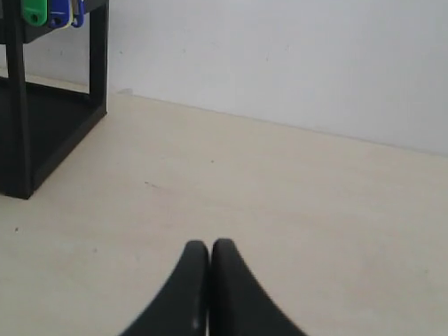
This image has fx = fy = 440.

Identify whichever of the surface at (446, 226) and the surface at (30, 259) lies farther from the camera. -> the surface at (446, 226)
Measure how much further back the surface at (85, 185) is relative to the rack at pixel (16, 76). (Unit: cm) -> around 10 centimetres
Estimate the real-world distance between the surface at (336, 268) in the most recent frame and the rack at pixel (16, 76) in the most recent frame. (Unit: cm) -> around 34 centimetres
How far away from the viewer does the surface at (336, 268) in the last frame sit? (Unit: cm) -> around 43 centimetres
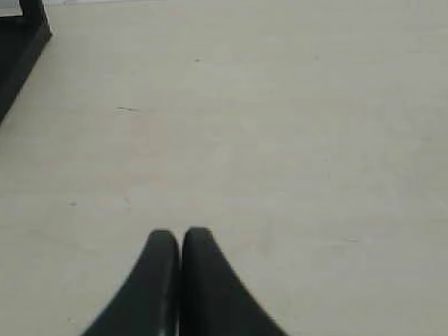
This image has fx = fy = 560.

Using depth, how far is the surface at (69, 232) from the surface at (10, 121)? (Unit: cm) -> around 16 centimetres
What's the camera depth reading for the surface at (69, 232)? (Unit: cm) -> around 38 centimetres
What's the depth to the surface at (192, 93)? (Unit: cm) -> around 50 centimetres
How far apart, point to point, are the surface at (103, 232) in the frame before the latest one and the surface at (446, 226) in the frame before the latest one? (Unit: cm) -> around 39 centimetres
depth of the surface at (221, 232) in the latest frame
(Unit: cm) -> around 37 centimetres
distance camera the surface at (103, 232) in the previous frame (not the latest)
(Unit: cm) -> around 42 centimetres
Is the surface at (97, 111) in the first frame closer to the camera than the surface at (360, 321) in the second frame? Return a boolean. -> false
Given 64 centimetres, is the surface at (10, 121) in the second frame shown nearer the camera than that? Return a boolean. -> true
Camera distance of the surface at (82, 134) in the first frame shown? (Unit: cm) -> around 56 centimetres
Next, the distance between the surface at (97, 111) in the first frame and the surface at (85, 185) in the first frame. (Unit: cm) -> around 16 centimetres
